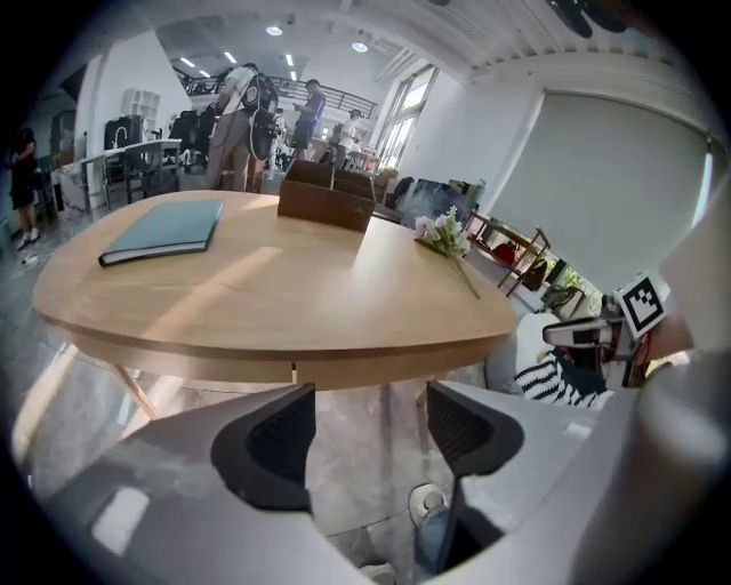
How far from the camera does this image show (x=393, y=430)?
44.7cm

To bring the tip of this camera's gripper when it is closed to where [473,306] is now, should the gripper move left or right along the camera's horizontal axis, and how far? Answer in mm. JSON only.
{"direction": "right", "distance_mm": 158}

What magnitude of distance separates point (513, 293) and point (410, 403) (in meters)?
1.27

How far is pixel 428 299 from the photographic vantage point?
0.721 feet

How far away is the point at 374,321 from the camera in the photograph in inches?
6.05

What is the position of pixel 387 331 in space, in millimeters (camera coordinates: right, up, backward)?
(15, -31, -149)

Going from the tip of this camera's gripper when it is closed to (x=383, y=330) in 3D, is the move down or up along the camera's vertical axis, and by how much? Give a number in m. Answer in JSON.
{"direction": "up", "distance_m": 0.024}

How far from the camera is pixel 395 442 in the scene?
16.36 inches

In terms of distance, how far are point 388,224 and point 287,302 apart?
48.3cm

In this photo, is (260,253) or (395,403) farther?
(395,403)

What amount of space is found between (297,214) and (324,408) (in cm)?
50.7

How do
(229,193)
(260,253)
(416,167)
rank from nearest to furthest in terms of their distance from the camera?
1. (260,253)
2. (229,193)
3. (416,167)

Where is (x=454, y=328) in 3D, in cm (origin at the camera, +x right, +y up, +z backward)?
(9.7, -3.7, -18.7)

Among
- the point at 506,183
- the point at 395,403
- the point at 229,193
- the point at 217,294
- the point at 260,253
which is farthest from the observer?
the point at 506,183

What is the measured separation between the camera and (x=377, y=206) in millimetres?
2345

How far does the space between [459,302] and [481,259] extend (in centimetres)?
156.4

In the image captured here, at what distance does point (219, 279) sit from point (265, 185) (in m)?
2.53

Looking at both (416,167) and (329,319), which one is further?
(416,167)

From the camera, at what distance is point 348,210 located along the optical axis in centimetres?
32.5

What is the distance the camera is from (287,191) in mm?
269

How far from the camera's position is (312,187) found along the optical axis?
27.8 centimetres

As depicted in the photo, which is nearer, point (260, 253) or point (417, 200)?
point (260, 253)

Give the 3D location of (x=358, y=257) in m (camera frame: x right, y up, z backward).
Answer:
(-0.019, 0.058, -0.251)

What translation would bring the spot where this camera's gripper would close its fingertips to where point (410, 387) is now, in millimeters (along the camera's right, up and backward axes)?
(140, -285, -476)

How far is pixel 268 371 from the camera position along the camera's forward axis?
6.54 inches

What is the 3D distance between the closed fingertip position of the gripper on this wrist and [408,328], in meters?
0.06

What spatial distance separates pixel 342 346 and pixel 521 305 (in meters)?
1.55
